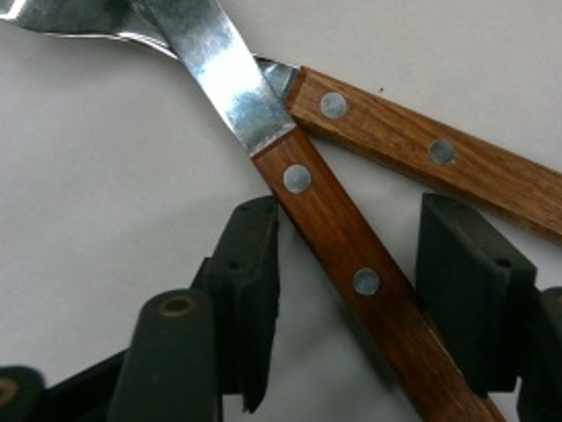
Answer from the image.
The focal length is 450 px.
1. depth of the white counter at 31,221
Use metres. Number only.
0.114
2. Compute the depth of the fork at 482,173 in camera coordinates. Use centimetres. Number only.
10.0
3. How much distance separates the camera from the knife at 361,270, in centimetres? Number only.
9.8
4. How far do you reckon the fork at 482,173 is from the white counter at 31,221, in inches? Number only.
4.3
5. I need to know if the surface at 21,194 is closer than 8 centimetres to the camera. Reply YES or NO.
NO
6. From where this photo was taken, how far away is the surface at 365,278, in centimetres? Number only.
9.8
